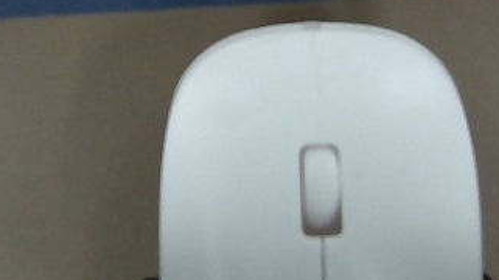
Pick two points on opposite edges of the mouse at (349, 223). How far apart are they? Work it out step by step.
True size ≈ 6.1 cm
Edge pixels: (160, 223), (479, 223)
Size in pixels = 479 - 160 = 319 px
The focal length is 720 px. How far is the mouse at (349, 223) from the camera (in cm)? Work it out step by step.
Depth = focal length · true size / size in pixels = 720 · 6.1 / 319 = 13.8 cm
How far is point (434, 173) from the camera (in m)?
0.139
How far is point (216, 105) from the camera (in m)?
0.141
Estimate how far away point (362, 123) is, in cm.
14.0
